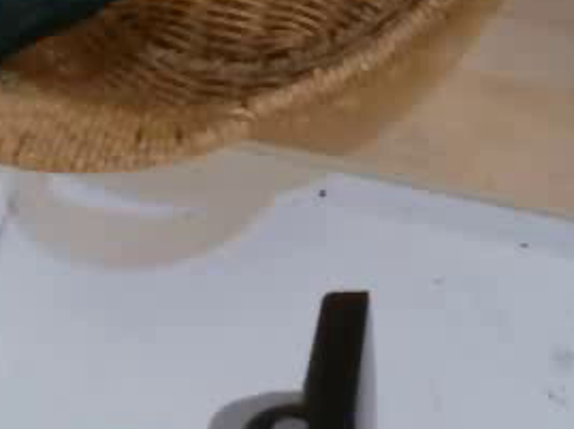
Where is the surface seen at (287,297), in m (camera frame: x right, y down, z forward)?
(0.000, 0.032, 0.505)

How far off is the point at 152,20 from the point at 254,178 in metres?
0.076

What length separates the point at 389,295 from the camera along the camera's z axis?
491mm

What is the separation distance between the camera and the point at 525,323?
47.2cm

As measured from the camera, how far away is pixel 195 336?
51.3 cm

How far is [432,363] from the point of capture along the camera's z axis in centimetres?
48.0

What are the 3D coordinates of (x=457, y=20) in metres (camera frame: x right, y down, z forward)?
(0.067, -0.077, 0.501)

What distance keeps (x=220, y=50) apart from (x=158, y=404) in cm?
13.9

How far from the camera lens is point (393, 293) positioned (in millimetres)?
491

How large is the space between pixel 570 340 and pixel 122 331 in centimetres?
17.6

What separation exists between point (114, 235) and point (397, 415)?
14.0 cm

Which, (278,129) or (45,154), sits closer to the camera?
(45,154)

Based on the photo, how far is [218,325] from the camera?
1.675 ft

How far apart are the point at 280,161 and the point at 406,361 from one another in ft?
0.318

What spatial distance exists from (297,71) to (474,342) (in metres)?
0.123

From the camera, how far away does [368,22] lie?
494 millimetres

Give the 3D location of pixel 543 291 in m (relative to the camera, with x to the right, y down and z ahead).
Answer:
(0.094, 0.029, 0.473)

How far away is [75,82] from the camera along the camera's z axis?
48.9cm

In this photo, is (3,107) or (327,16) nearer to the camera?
(3,107)

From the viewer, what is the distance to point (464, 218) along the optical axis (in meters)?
0.489

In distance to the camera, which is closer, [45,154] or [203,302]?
[45,154]
